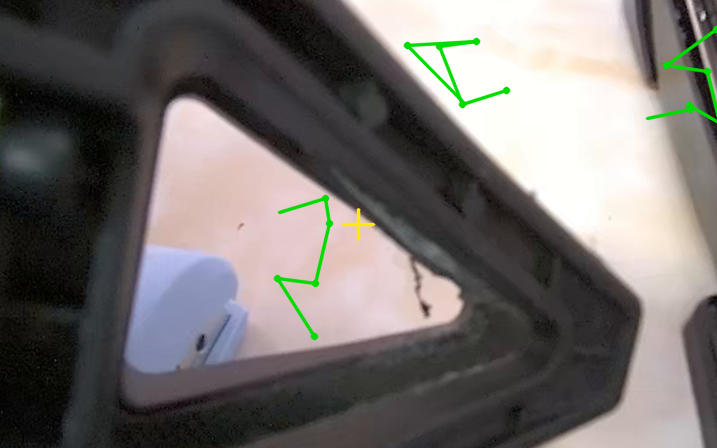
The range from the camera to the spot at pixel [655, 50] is seventeen centimetres.
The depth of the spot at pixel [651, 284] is thirteen centimetres.
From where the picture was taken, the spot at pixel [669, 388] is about twelve centimetres away.
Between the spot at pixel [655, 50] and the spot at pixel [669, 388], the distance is ten centimetres.
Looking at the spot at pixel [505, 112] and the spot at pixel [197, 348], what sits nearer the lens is the spot at pixel [197, 348].
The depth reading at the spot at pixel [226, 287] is fourteen centimetres.
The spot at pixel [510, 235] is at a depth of six centimetres.
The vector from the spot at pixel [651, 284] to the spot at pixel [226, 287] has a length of ten centimetres.
